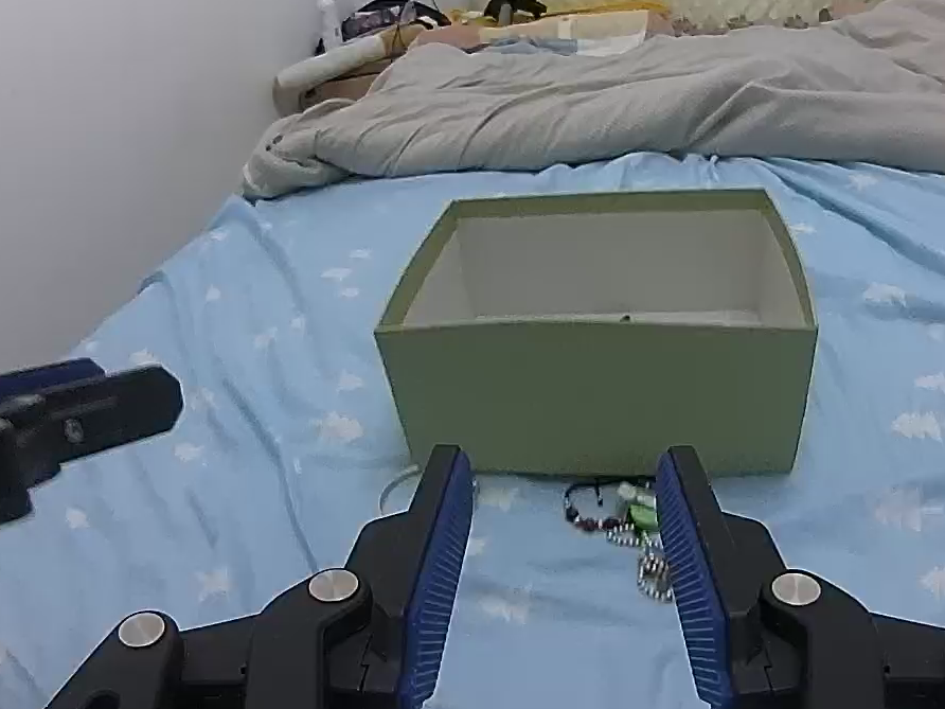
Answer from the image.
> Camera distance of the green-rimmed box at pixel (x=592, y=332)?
The depth is 0.329 metres.
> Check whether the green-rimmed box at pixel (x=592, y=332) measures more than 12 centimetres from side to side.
yes
